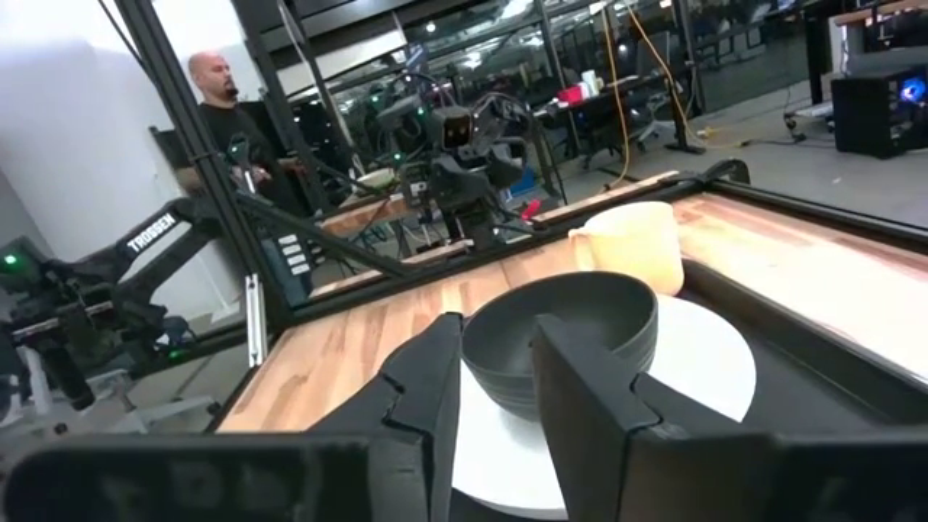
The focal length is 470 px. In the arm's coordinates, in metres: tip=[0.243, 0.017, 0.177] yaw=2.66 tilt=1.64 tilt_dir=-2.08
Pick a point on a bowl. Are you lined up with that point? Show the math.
Bowl: at (502, 337)
Spot straight below the gripper: below the image
Gap right in the image ≈ -0.024 m
Gap up in the image ≈ 0.270 m
Image right, in the arm's axes = (cos(yaw), sin(yaw)) = (cos(2.66), sin(2.66)) = (-0.886, 0.463)
Image up, in the arm's axes = (-sin(yaw), cos(yaw)) = (-0.463, -0.886)
Move = gap right × image right + gap up × image up = -0.024 × (-0.886, 0.463) + 0.270 × (-0.463, -0.886) = (-0.104, -0.250) m
Target = tip + move = (0.243, 0.017) + (-0.104, -0.250) = (0.139, -0.233) m
Distance to move = √((-0.104)² + (-0.250)²) = 0.271 m
Lined up (within 0.02 m)? 0.271 ≥ 0.02, so no
